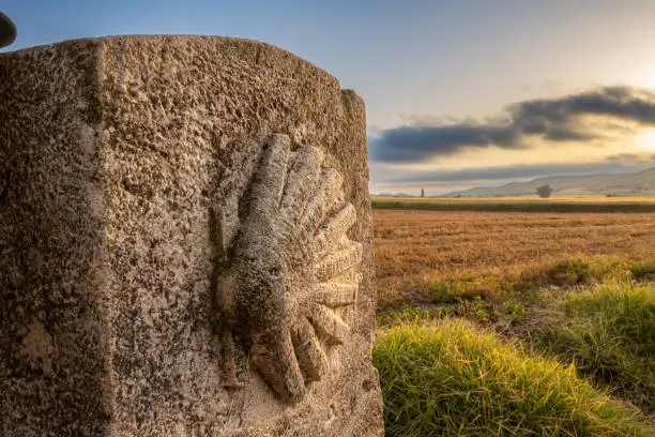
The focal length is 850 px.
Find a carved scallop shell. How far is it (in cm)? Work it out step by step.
Location: (286, 268)
Opposite edges: (279, 394), (288, 139)
Span in pixels = sqrt((288 - 279)**2 + (394 - 139)**2) = 255 px
Physical span ~ 24.0 cm
Depth = focal length * physical span / span in pixels = 850 * 24.0 / 255 = 80.0 cm
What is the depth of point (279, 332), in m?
0.783
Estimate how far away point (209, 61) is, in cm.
78.3
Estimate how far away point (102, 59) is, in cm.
72.2
